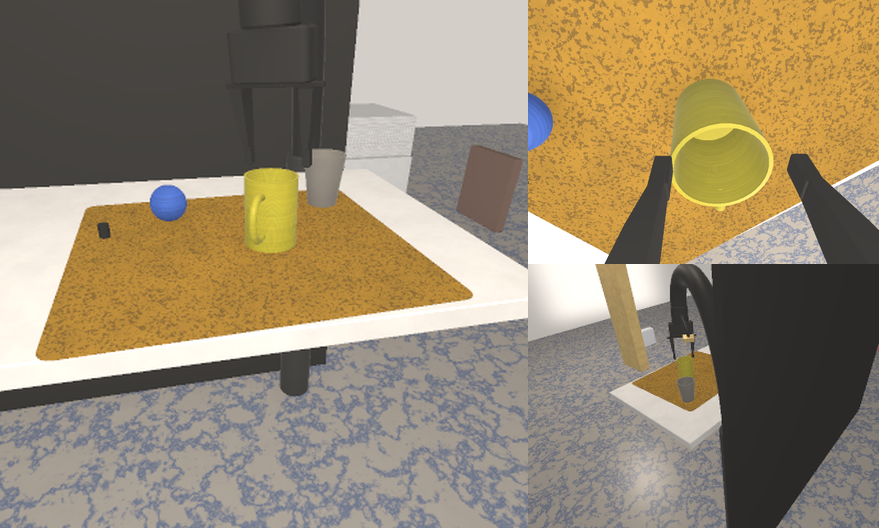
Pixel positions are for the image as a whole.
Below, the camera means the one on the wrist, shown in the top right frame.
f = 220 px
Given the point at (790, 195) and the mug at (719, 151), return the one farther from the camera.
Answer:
the point at (790, 195)
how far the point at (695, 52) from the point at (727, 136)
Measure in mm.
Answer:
about 94 mm
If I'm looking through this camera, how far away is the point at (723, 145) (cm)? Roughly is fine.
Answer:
about 23 cm
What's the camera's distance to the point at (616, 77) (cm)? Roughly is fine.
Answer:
about 21 cm
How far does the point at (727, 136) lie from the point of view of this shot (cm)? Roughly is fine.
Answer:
about 24 cm
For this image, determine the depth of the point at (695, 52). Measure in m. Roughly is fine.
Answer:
about 0.20 m
